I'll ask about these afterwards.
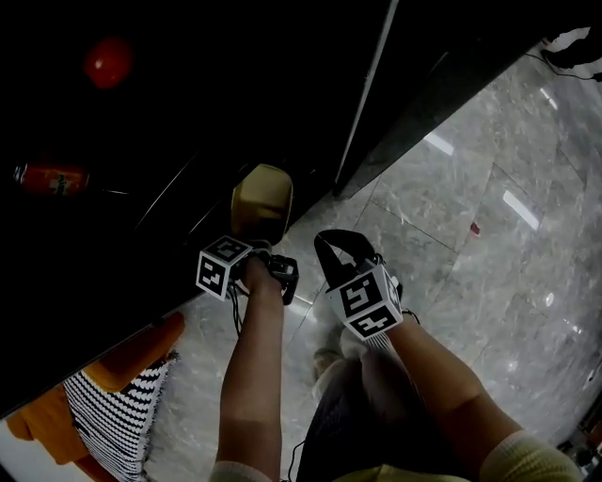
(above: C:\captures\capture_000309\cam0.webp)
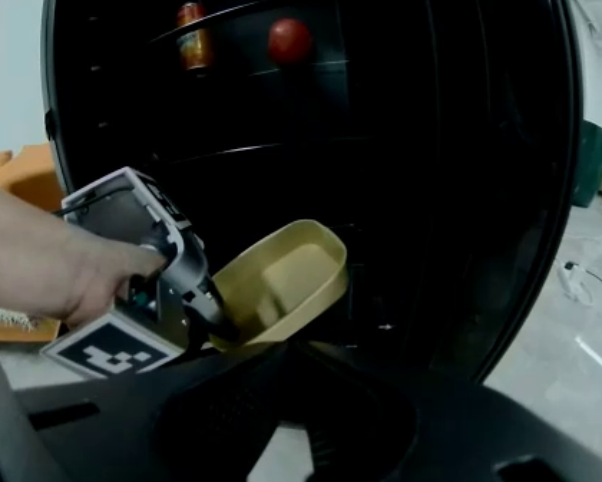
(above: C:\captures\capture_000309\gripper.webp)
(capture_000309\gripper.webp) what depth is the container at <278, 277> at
Around 274 mm.

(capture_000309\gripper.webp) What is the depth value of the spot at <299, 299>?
246 mm, roughly.

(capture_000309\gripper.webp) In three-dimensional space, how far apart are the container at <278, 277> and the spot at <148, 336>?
Roughly 193 mm.

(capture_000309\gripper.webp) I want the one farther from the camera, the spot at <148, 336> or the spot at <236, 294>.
The spot at <236, 294> is the more distant one.

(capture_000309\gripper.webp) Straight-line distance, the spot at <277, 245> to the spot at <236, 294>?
Estimated: 84 mm.

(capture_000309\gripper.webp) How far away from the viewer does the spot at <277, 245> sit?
281 mm or so.

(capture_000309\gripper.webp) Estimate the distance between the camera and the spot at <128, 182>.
Roughly 133 mm from the viewpoint.

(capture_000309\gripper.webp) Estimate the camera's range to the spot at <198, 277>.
I'd estimate 155 mm.

